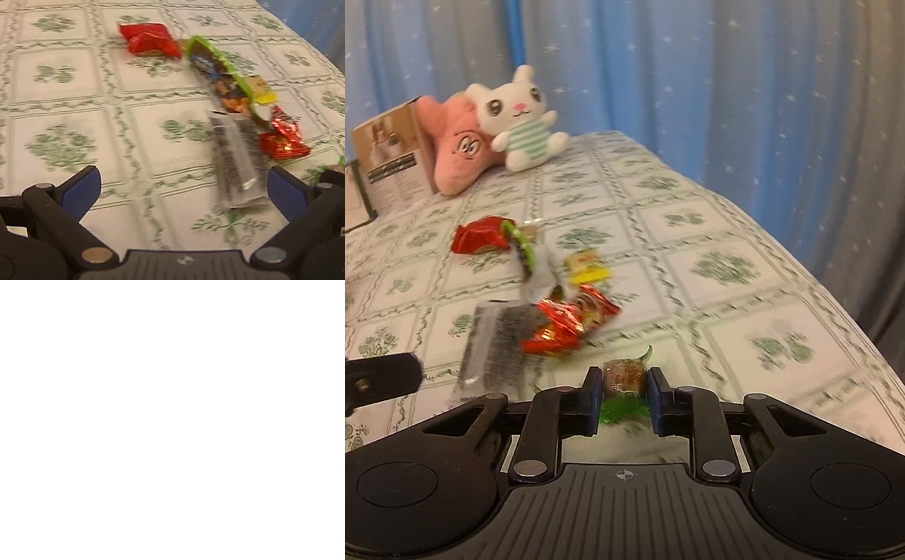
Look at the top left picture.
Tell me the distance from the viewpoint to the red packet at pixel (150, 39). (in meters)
Somewhere near 0.29 meters.

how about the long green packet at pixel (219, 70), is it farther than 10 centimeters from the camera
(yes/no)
Yes.

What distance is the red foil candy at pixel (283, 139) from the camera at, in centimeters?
Somewhere near 23 centimeters.

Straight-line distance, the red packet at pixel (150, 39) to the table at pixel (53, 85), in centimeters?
Around 11 centimeters, point to point.

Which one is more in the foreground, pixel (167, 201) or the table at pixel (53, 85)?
pixel (167, 201)

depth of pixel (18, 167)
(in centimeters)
Close to 19 centimeters.

